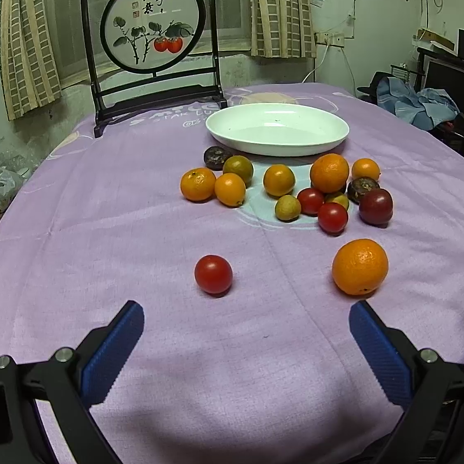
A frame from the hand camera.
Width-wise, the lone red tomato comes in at 29 millimetres.
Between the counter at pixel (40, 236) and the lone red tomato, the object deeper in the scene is the counter.
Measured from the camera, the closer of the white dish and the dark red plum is the dark red plum.
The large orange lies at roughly 165 millimetres from the camera.
